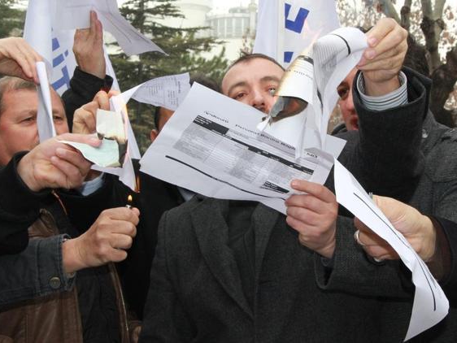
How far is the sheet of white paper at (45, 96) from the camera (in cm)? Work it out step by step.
Endpoints: (37, 62), (47, 139)
True size ≈ 26.4 cm
Apparent size = √((47 − 37)² + (139 − 62)²) = 78 px
Focal length ≈ 660 px
Depth = focal length × true size / apparent size = 660 × 26.4 / 78 = 223.4 cm
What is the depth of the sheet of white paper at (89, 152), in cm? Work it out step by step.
Endpoints: (63, 143), (116, 142)
True size ≈ 16.5 cm
Apparent size = √((116 − 63)² + (143 − 142)²) = 53 px
Depth = focal length × true size / apparent size = 660 × 16.5 / 53 = 205.5 cm
